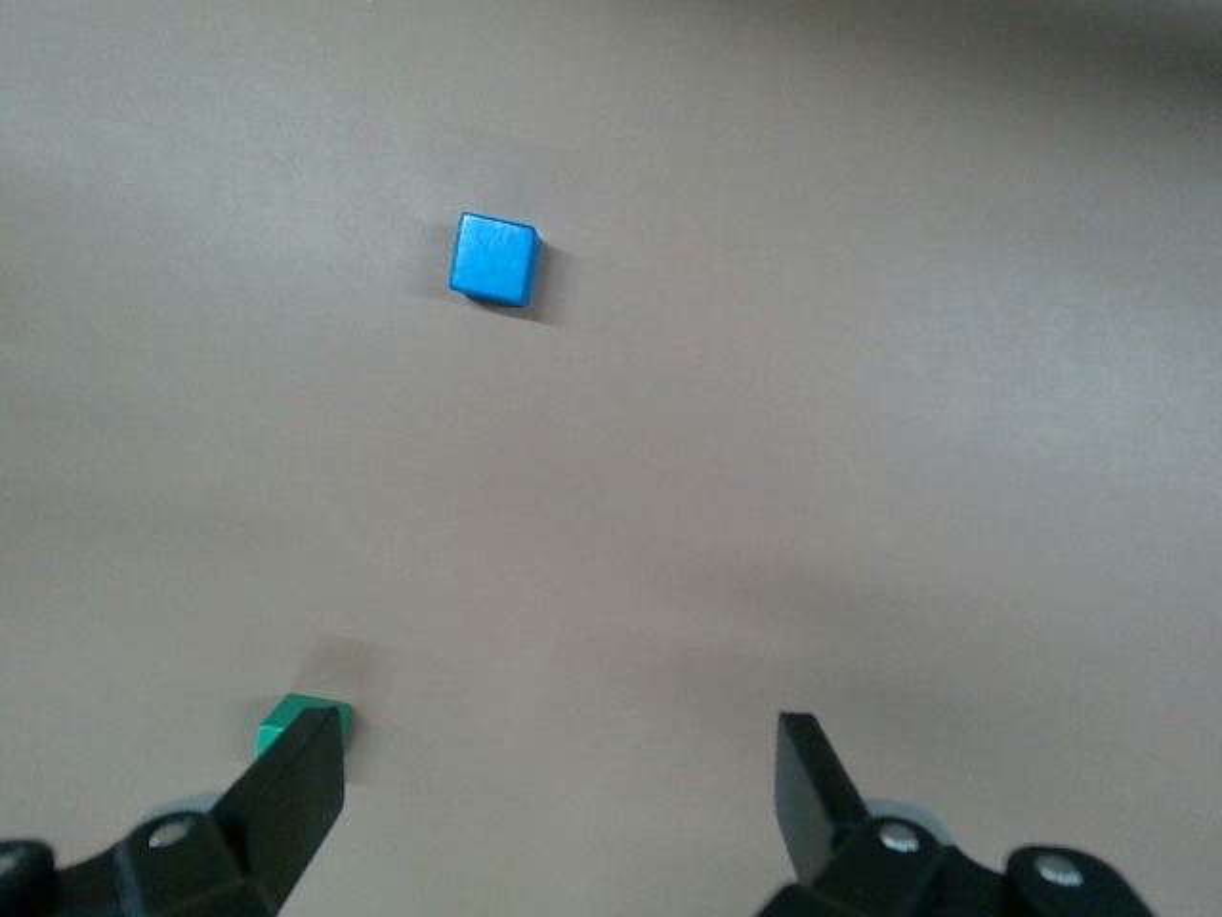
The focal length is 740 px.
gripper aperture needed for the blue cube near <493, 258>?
~5.3 cm

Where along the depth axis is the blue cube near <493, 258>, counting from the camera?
~48.7 cm

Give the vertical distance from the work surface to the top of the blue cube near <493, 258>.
~4.5 cm

